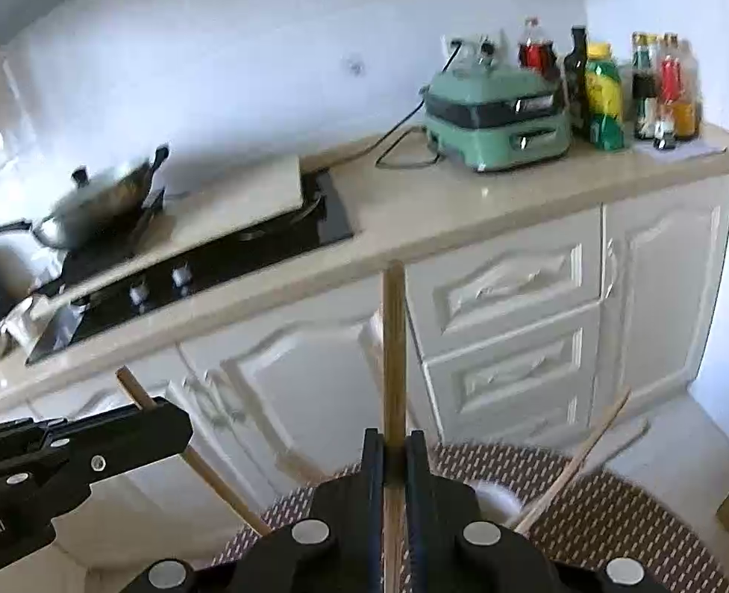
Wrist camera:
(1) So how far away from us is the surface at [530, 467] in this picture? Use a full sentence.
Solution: In this image, the depth of the surface at [530, 467] is roughly 43.6 cm.
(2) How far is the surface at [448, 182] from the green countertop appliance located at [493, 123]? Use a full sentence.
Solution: The Euclidean distance from the surface at [448, 182] to the green countertop appliance located at [493, 123] measures 15.6 cm.
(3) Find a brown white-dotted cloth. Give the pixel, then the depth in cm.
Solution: [639, 515], 34.6 cm
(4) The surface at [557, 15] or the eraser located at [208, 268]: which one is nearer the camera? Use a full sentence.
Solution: The camera can't see the eraser from here.
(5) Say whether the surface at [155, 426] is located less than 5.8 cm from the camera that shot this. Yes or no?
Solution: no
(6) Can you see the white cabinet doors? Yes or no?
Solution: yes
